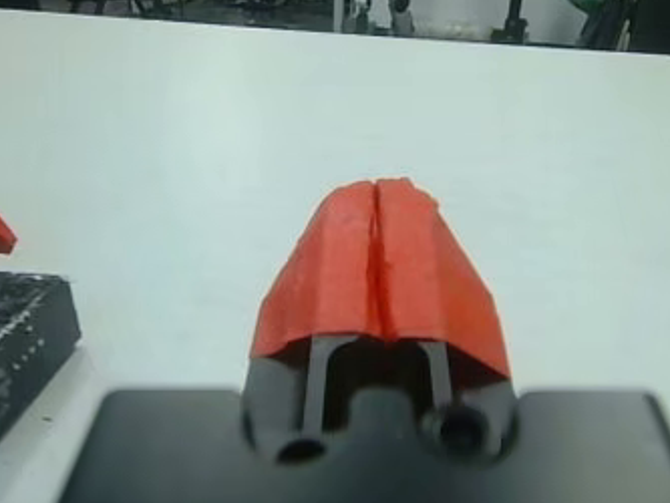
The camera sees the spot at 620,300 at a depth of 23.8 centimeters.
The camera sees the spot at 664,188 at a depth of 32.9 centimeters.
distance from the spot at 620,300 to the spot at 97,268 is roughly 21.8 centimeters
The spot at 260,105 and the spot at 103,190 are 15.6 centimeters apart.
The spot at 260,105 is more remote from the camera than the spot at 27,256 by 17.6 centimeters.
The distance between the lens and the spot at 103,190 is 32.4 centimeters.
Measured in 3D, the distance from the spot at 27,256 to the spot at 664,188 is 32.7 centimeters.
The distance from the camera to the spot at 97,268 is 26.0 centimeters.
